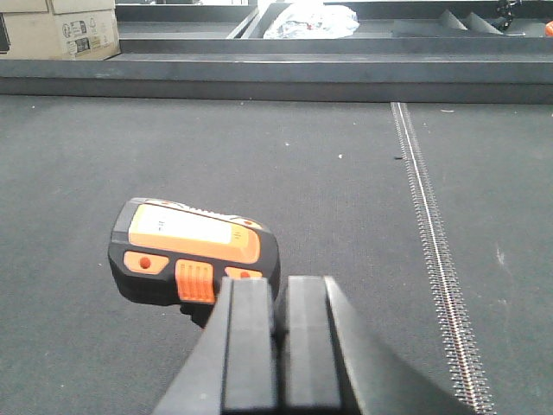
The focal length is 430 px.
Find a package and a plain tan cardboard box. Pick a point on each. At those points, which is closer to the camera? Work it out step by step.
Package: at (306, 19), depth ~ 147.3 cm
Plain tan cardboard box: at (45, 29), depth ~ 86.4 cm
Comparison: 86.4 < 147.3
Closer to the camera: plain tan cardboard box
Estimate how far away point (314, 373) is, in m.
0.085
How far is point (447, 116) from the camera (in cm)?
77.6
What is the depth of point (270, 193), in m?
0.600
